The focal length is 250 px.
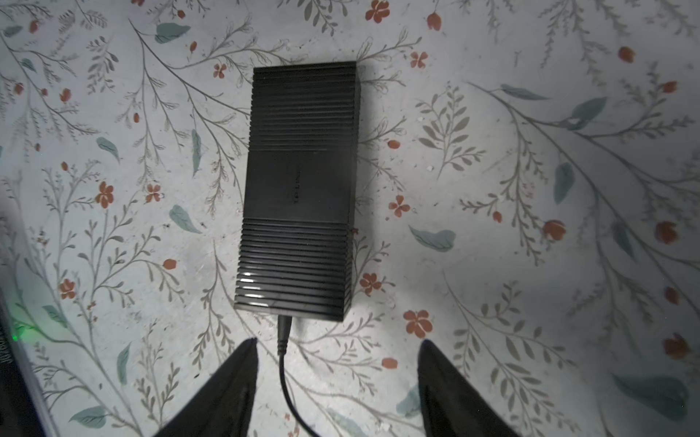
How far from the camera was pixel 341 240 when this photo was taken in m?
0.14

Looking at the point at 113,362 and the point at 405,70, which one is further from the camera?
the point at 113,362

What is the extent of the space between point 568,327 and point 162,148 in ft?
0.97

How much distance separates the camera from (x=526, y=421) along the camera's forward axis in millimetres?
137

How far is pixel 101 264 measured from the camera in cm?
19.6

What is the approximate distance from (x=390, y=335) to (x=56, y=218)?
285 mm

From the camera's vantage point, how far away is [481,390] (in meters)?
0.14

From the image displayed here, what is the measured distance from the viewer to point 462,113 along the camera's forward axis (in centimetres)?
15.6

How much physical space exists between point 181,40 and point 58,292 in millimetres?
218

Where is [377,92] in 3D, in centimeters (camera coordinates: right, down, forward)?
(2.7, -7.7, 16.8)

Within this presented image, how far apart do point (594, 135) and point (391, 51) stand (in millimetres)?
131

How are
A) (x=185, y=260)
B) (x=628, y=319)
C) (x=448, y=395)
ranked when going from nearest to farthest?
(x=448, y=395) → (x=628, y=319) → (x=185, y=260)

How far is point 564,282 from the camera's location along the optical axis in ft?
0.46

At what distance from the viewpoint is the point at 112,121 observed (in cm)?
20.6

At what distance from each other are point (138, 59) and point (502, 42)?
0.28 meters

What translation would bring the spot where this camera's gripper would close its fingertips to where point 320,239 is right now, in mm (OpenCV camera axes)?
(-9, -36, 49)

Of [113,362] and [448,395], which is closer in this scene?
[448,395]

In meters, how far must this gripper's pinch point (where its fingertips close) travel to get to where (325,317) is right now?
0.04

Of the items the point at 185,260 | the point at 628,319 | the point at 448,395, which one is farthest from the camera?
the point at 185,260

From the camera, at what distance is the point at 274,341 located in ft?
0.55

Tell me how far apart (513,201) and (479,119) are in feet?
0.17

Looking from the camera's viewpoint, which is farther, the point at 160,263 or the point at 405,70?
the point at 160,263

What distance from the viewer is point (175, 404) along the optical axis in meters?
0.17

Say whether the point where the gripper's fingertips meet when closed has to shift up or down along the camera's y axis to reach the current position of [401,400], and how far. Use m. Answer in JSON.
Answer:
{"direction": "down", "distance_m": 0.056}

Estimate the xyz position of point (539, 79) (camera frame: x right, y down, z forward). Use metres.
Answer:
(0.124, -0.076, 0.150)

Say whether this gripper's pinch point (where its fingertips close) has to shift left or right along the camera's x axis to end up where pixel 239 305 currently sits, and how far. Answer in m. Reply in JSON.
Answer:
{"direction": "left", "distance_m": 0.058}

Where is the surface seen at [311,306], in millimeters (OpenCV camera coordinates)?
(-15, 49, 139)
